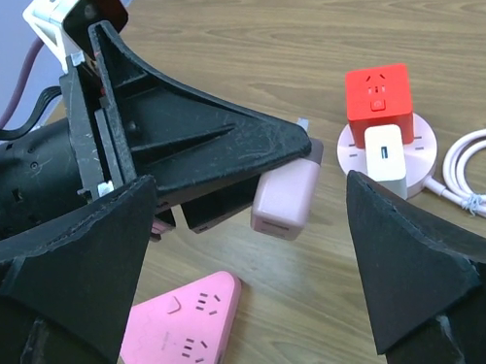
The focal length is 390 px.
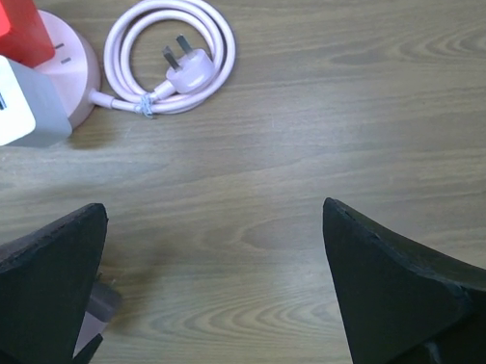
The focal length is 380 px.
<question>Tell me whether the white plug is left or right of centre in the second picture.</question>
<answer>left</answer>
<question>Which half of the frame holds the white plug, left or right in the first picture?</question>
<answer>right</answer>
